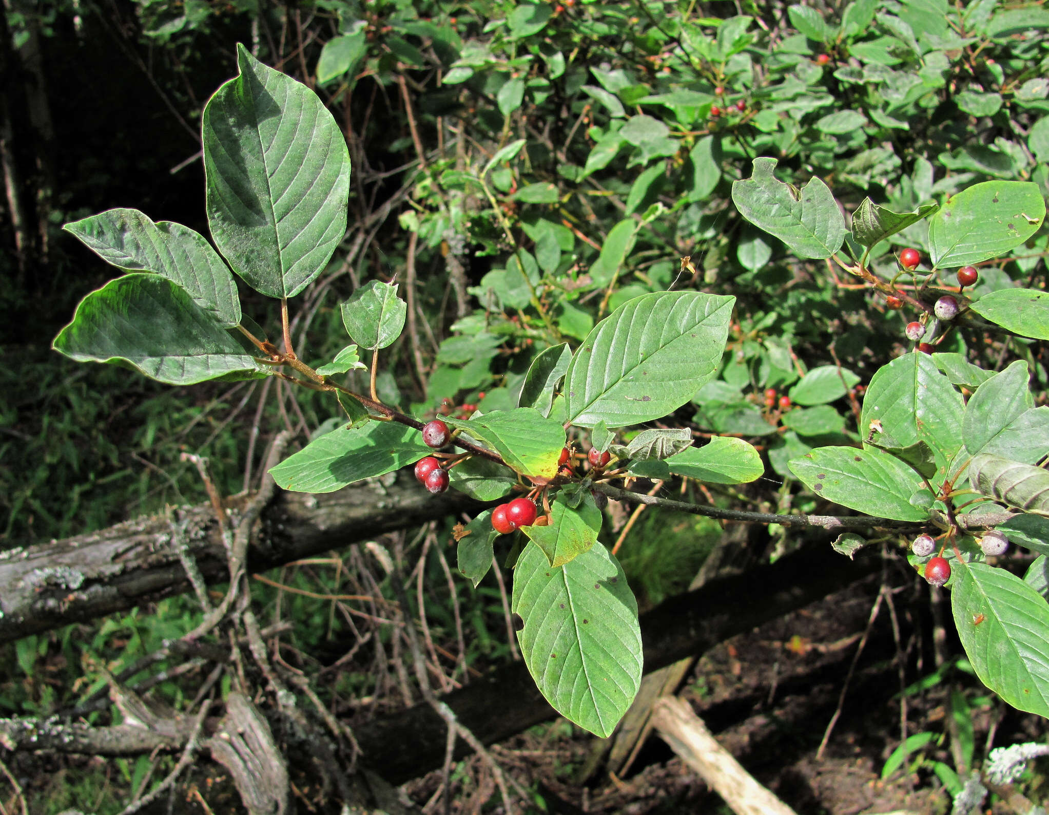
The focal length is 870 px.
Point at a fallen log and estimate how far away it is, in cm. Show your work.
Location: (660, 638)
Endpoints: (362, 759), (878, 557)
Apparent size = √((878 − 362)² + (759 − 557)²) = 554 px
True size ≈ 48.6 cm
Depth = focal length × true size ÷ apparent size = 870 × 48.6 ÷ 554 = 76.3 cm
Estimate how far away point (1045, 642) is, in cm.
26.1
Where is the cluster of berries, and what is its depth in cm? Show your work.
Location: (939, 307)
Endpoints: (914, 341), (963, 266)
Apparent size = √((963 − 914)² + (341 − 266)²) = 90 px
True size ≈ 3.3 cm
Depth = focal length × true size ÷ apparent size = 870 × 3.3 ÷ 90 = 31.9 cm
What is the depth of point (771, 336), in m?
0.547
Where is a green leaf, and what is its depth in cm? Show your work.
Location: (274, 178)
Endpoints: (243, 46), (289, 296)
Apparent size = √((289 − 243)² + (296 − 46)²) = 254 px
True size ≈ 7.2 cm
Depth = focal length × true size ÷ apparent size = 870 × 7.2 ÷ 254 = 24.7 cm
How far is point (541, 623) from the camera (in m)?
0.278
